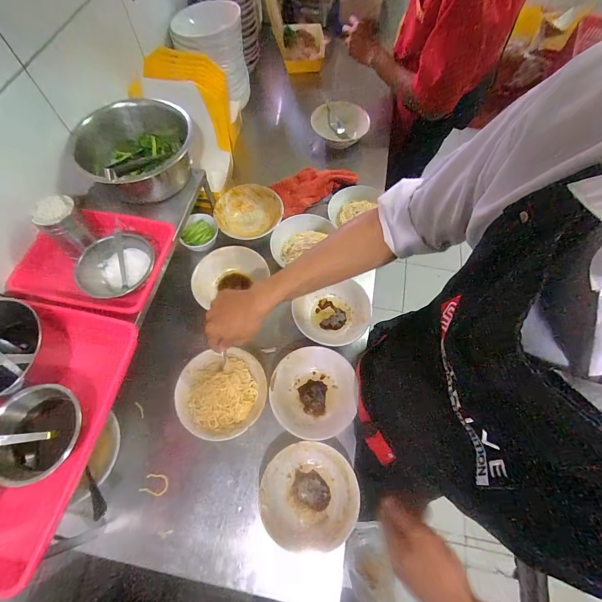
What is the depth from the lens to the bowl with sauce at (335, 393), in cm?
57.3
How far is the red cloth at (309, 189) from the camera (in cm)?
80.2
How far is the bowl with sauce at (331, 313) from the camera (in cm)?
64.0
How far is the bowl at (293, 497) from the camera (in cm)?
51.2
